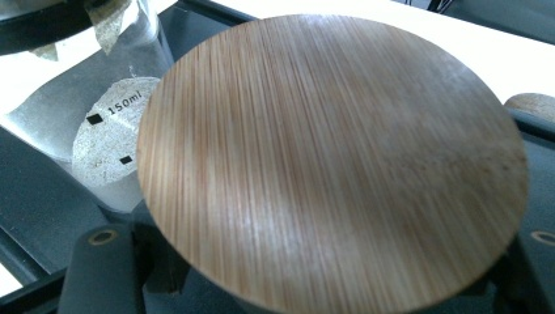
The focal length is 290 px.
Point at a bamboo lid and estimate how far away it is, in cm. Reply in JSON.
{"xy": [334, 164], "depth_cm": 4.2}
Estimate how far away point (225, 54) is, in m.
0.059
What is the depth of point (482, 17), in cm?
62.2
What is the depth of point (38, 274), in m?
0.112
